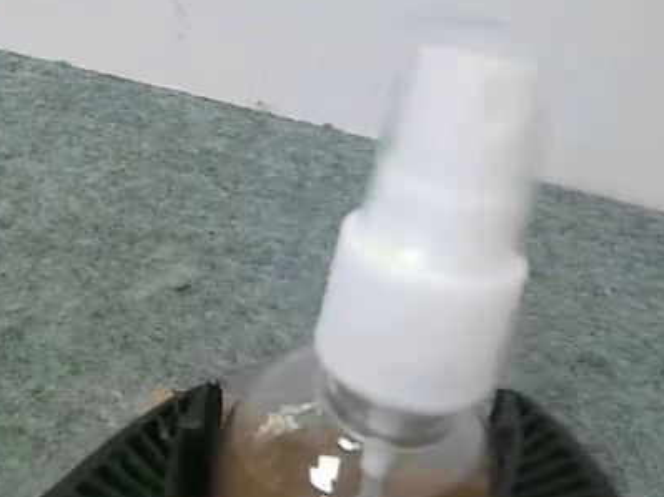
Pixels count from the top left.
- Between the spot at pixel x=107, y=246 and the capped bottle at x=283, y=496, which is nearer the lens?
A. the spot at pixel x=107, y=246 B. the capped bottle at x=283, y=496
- B
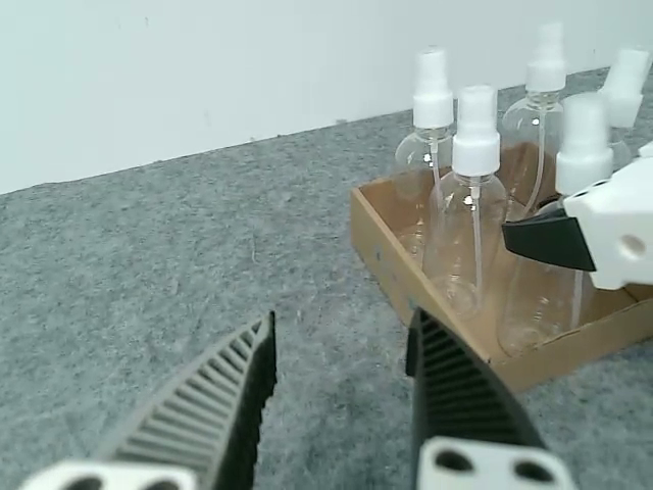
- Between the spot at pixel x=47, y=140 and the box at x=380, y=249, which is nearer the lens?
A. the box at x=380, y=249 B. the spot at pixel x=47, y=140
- A
